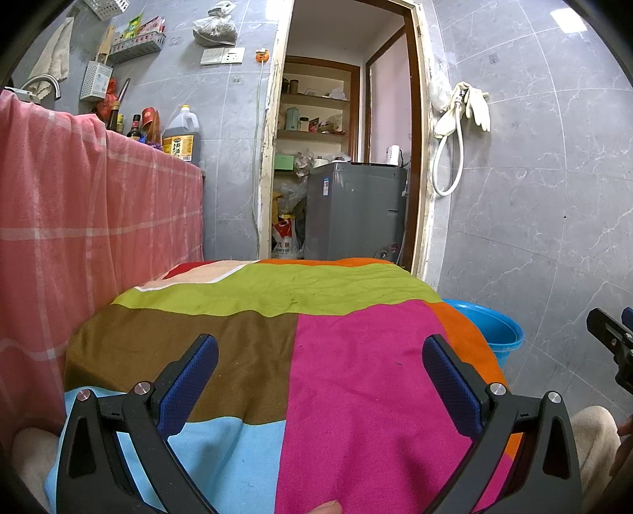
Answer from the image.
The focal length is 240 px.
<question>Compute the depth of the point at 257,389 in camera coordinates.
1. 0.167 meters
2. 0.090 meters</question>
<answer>1. 0.167 meters</answer>
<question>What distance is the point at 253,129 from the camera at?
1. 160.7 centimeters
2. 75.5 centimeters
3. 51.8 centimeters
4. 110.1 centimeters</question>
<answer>2. 75.5 centimeters</answer>
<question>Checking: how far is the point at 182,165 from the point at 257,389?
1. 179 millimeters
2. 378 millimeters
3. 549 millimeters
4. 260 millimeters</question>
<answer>3. 549 millimeters</answer>
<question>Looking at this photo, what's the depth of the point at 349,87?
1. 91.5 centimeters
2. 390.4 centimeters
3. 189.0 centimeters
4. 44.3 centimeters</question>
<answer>3. 189.0 centimeters</answer>
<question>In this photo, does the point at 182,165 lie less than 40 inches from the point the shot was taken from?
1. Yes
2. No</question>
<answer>1. Yes</answer>
